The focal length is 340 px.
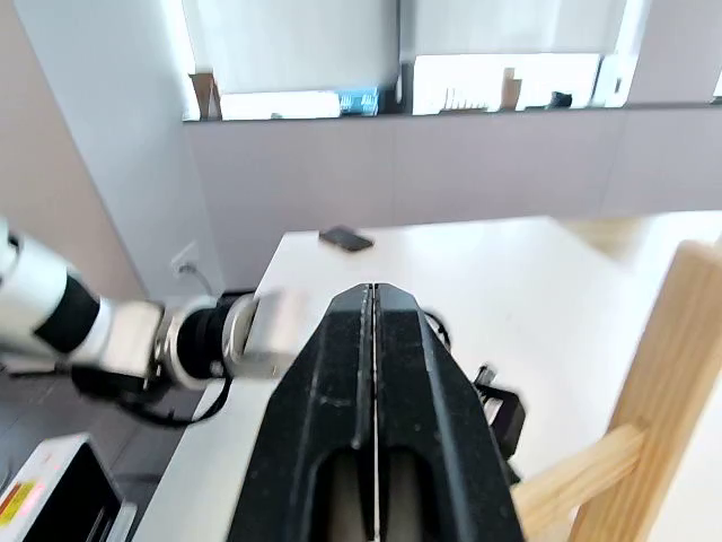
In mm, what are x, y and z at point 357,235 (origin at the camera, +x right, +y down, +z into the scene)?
(-26, -112, 813)

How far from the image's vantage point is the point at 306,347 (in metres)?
0.07

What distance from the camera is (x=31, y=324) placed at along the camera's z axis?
0.22 m

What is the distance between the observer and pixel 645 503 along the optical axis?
16.5 centimetres

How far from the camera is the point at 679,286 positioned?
0.456 feet

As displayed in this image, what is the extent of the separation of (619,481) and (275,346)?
0.713ft

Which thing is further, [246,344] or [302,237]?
[302,237]

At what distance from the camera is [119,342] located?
0.855ft

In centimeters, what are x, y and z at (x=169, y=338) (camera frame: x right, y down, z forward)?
(-15.3, 4.3, 26.4)

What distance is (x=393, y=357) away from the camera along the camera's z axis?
2.52 inches

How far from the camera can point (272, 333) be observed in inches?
10.11

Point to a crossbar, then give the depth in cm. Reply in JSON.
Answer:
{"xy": [575, 473], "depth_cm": 15.1}

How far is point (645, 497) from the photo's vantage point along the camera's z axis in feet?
0.54

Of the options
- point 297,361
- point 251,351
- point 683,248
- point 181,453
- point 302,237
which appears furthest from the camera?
point 302,237

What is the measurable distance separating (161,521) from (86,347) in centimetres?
16.6

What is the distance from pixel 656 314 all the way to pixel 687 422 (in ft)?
0.15

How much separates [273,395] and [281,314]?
21.1cm

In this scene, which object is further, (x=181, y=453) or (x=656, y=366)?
(x=181, y=453)
